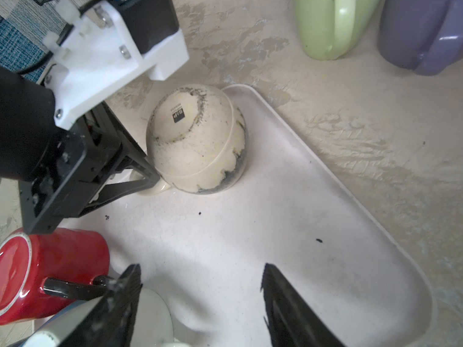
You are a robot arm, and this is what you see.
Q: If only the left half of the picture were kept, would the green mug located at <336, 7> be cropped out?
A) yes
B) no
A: A
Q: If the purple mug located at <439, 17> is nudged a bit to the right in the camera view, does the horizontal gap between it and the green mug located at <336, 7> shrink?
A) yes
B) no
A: B
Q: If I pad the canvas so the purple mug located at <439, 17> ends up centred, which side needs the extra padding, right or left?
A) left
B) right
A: B
